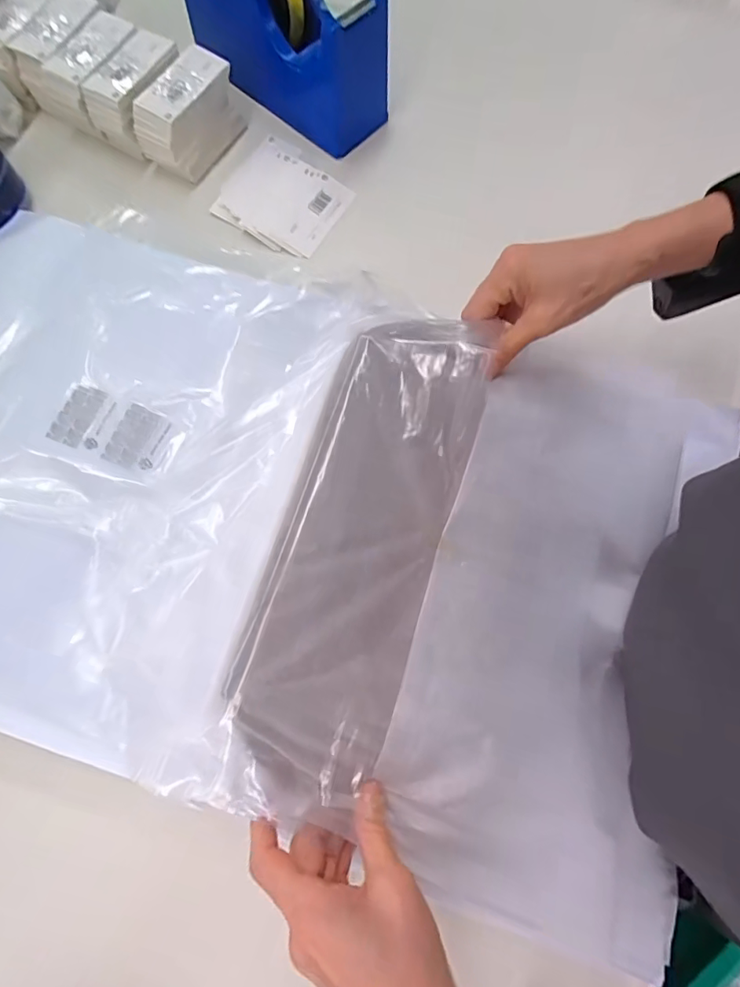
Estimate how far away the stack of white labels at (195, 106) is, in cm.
44.9
